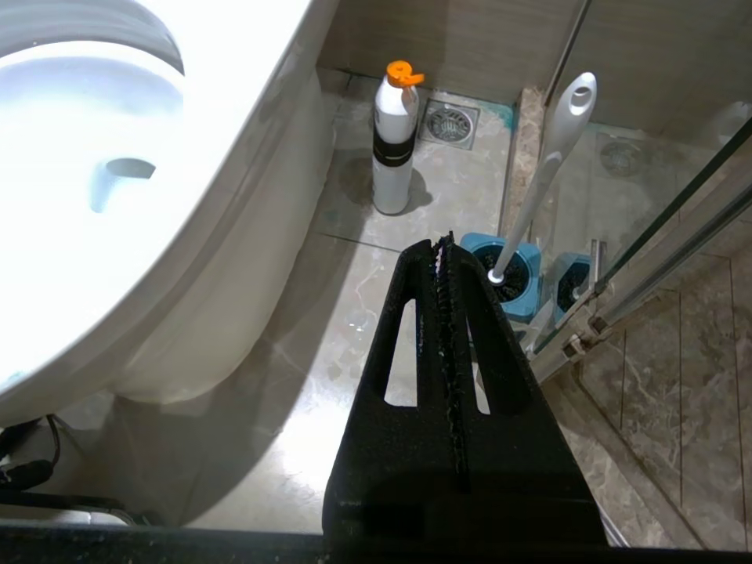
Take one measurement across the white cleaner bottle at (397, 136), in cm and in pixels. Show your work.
Real size ≈ 5.5 cm
Edge pixels: (373, 134), (414, 139)
Size in pixels = √((414 − 373)² + (139 − 134)²) = 41 px
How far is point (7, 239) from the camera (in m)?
0.494
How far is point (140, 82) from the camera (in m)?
0.524
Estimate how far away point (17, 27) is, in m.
0.479
